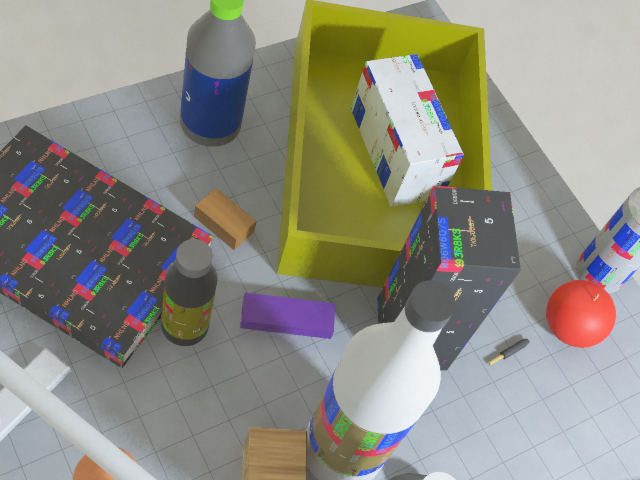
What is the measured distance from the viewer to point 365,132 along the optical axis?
3.496ft

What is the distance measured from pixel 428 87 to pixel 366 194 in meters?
0.13

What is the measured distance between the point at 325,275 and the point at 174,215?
0.522 feet

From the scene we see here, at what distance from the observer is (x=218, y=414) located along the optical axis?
2.935 ft

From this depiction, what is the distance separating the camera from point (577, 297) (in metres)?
0.95

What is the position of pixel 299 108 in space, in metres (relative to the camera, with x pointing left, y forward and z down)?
(0.021, 0.991, -0.132)

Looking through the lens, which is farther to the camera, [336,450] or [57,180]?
[57,180]

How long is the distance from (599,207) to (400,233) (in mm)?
1295

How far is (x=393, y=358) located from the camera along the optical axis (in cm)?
69.2

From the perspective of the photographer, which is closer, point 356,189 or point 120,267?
point 120,267

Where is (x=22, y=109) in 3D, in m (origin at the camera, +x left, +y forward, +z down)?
(0.621, 2.060, -0.272)

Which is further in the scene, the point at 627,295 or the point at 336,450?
the point at 627,295

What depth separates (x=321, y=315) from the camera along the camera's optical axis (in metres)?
0.94

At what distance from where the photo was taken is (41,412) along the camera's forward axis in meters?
0.67

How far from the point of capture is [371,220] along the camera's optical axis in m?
1.03

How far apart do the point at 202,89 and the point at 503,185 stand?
349mm

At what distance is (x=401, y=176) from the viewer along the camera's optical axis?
3.266ft

